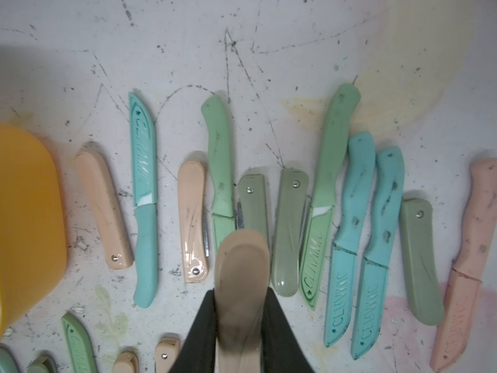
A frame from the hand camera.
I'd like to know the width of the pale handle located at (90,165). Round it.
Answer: 2 centimetres
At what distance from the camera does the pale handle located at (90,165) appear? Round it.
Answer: 17 centimetres
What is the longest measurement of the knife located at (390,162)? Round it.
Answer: 17 centimetres
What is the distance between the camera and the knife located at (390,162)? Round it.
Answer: 15 centimetres
